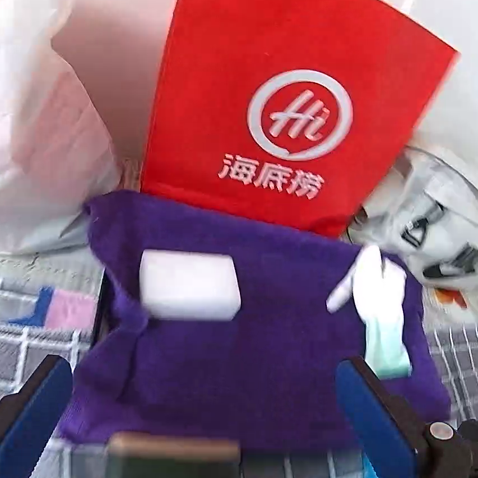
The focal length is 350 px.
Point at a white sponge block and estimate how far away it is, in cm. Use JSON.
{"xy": [190, 286], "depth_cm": 27.9}
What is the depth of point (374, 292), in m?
0.308
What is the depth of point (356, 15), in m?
0.177
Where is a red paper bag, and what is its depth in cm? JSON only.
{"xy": [284, 98], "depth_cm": 23.6}
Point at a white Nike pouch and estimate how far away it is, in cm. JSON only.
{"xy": [446, 221], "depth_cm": 34.0}
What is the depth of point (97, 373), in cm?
20.8
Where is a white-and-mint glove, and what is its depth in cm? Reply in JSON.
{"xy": [376, 309], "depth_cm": 30.4}
